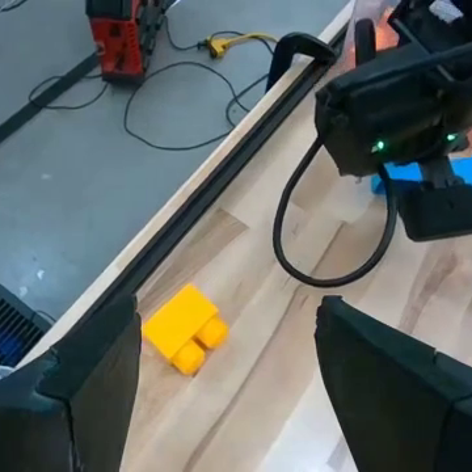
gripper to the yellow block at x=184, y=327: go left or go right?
left
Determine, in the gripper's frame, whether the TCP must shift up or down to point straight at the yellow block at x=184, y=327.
down
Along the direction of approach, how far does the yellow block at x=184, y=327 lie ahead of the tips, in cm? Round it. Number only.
23
